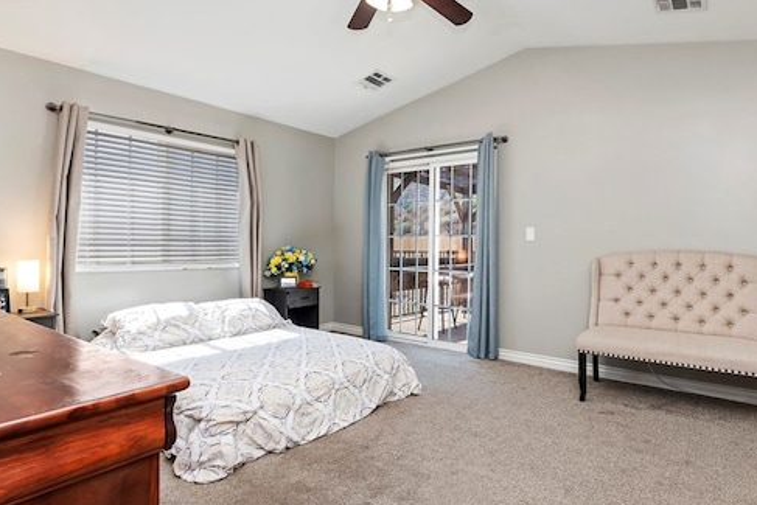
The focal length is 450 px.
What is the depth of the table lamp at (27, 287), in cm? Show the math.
Edges: (27, 259), (27, 311)
Actual span ≈ 35.5 cm
Span in pixels = 311 − 259 = 52 px
Distance = focal length × actual span ÷ span in pixels = 450 × 35.5 ÷ 52 = 307.2 cm
